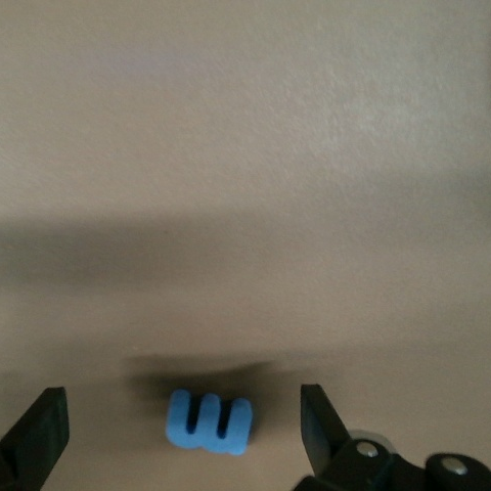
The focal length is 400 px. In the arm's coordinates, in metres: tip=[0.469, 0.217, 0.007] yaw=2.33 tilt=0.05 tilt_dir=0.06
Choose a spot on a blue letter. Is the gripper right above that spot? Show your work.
Blue letter: at (210, 421)
Going straight down, the gripper lands at: (187, 376)
Gap right in the image ≈ 0.010 m
Gap up in the image ≈ -0.017 m
Image right, in the arm's axes = (cos(yaw), sin(yaw)) = (cos(2.33), sin(2.33)) = (-0.688, 0.725)
Image up, in the arm's axes = (-sin(yaw), cos(yaw)) = (-0.725, -0.688)
Move = gap right · image right + gap up · image up = 0.010 · (-0.688, 0.725) + (-0.017) · (-0.725, -0.688) = (0.005, 0.019) m
Goal = tip + move = (0.469, 0.217) + (0.005, 0.019) = (0.474, 0.236) m
Length of the move = √(0.005² + 0.019²) = 0.01965 m
Lined up (within 0.02 m)? 0.01965 < 0.02, so yes
